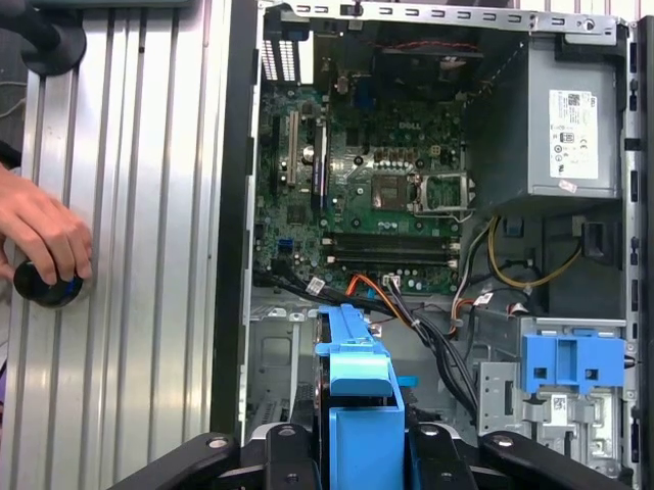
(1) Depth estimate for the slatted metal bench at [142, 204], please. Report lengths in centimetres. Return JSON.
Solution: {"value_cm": 49.4}
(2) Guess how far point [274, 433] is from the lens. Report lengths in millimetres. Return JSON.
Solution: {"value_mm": 112}
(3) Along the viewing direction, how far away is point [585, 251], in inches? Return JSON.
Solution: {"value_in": 13.6}
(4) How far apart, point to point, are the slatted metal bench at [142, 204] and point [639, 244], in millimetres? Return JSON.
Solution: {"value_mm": 513}
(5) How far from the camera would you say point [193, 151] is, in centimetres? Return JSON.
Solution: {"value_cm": 49.9}
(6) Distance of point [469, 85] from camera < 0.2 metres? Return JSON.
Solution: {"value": false}
